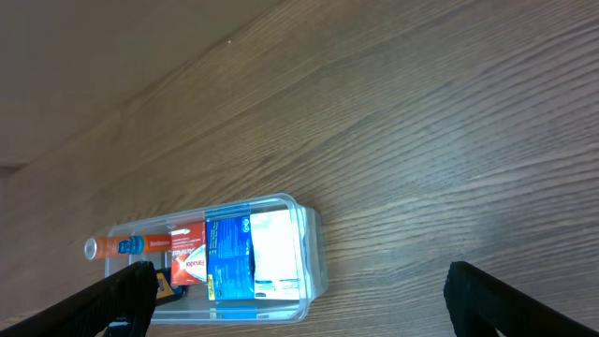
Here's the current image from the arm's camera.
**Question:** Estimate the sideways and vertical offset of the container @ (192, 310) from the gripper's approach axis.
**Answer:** left 5.7 in, down 11.1 in

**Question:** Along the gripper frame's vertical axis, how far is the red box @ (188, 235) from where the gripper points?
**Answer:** down 8.5 in

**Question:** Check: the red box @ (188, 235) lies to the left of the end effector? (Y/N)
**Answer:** Y

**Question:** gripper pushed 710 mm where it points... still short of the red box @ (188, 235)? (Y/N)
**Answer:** N

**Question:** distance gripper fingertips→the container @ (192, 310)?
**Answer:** approx 15.3 in

